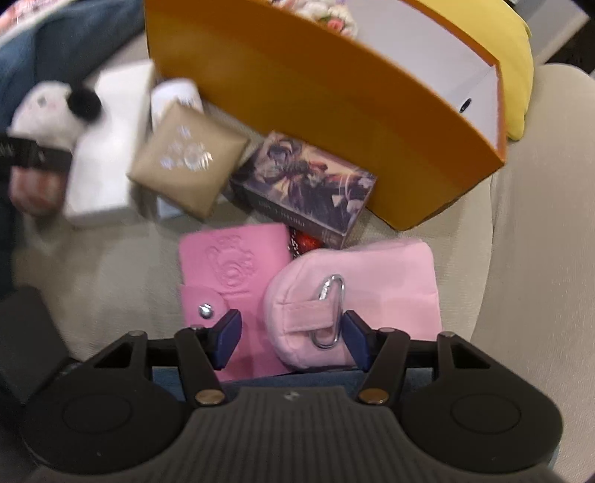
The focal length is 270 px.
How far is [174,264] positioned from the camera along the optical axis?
181 mm

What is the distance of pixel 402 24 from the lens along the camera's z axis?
218 millimetres

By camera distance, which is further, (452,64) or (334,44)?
(452,64)

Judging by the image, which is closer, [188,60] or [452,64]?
[188,60]

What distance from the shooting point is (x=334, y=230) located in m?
0.166

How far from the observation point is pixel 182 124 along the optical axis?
144 mm

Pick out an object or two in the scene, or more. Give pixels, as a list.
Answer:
- pink pouch [357, 297]

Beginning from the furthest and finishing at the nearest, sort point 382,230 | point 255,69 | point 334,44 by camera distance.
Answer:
point 382,230
point 255,69
point 334,44

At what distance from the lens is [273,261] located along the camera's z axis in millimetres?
172

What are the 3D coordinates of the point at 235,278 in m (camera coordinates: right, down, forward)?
(-0.034, 0.020, 0.165)

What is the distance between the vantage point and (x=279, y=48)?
129 mm

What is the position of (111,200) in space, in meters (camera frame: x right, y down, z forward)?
(-0.118, -0.030, 0.151)

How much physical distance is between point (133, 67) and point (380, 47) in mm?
272

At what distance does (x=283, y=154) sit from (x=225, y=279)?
0.091m

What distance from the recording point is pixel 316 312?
0.430 feet

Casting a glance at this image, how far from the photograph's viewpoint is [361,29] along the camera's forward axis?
0.794ft

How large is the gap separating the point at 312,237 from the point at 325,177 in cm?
4.1

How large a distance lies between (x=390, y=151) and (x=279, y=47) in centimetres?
9.1
